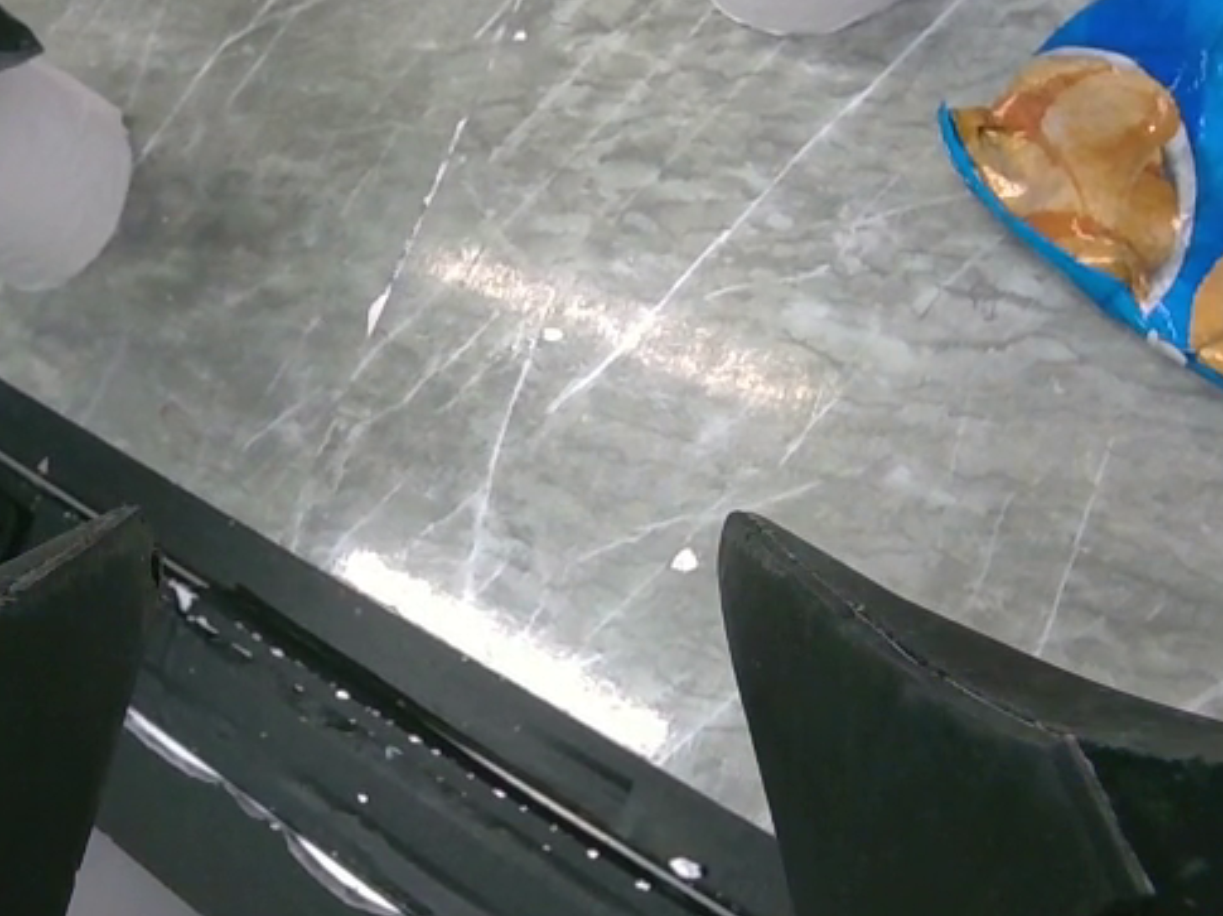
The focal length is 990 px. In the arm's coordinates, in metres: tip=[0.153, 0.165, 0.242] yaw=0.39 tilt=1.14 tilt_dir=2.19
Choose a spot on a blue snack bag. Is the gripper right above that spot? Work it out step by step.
Blue snack bag: pixel (1113, 155)
Spot straight below the gripper: (754, 593)
Offset right in the image ≈ 0.125 m
Offset up in the image ≈ 0.133 m
Image right, in the arm's axes = (cos(yaw), sin(yaw)) = (cos(0.39), sin(0.39)) = (0.925, 0.380)
Image up, in the arm's axes = (-sin(yaw), cos(yaw)) = (-0.380, 0.925)
Move = offset right * image right + offset up * image up = 0.125 * (0.925, 0.380) + 0.133 * (-0.380, 0.925) = (0.065, 0.171) m
Goal = tip + move = (0.153, 0.165) + (0.065, 0.171) = (0.218, 0.336) m
Distance to move = sqrt(0.065^2 + 0.171^2) = 0.183 m
Lined up (within 0.02 m)? 0.183 >= 0.02, so no
